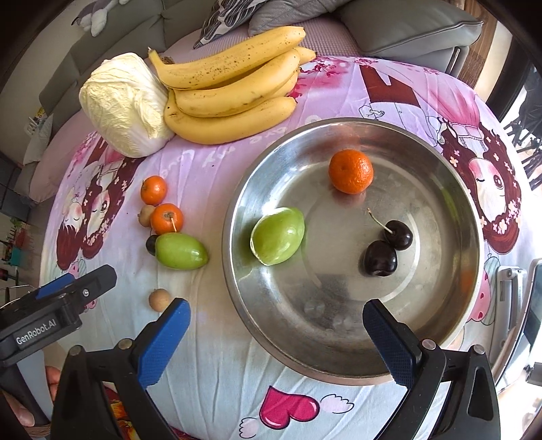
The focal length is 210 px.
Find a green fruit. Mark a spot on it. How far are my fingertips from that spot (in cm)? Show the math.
Where the fingertips would meet: pixel (276, 295), depth ≈ 12.9 cm
Green fruit: pixel (278, 235), depth ≈ 15.9 cm
Ahead = object depth - fingertip depth = 15.9 - 12.9 = 3.0 cm
Right of the fingertips ≈ 0.2 cm
Down from the fingertips ≈ -3.9 cm
Total distance = √(ahead² + right² + down²) = √(3.0² + 0.2² + (-3.9)²) = 4.9 cm
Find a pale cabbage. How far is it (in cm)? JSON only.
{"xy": [124, 105], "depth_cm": 15.1}
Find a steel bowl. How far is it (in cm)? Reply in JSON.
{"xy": [450, 189], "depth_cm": 14.4}
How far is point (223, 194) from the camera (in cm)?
21.5
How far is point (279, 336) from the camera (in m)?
0.15
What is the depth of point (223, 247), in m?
0.17
